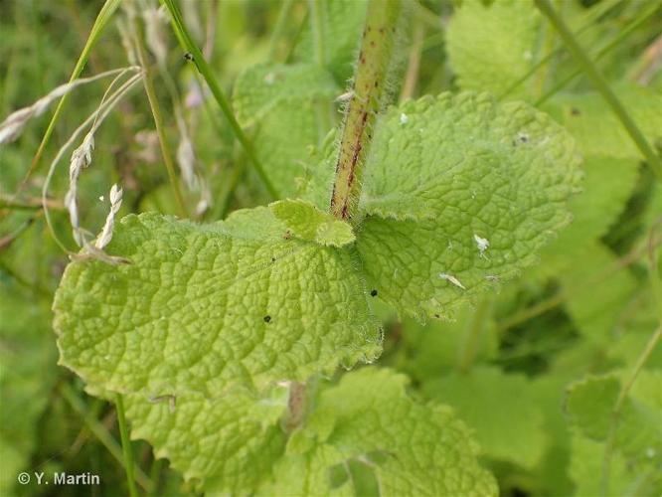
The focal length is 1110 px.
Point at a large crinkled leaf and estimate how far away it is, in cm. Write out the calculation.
Pixel: (212, 309)
Opposite edges: (57, 312), (367, 303)
Size in pixels = √((367 - 57)² + (312 - 303)²) = 310 px
True size ≈ 4.0 cm
Depth = focal length × true size / size in pixels = 1110 × 4.0 / 310 = 14.3 cm
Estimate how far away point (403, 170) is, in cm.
16.3
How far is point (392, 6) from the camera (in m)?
0.135
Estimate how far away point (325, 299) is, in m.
0.148
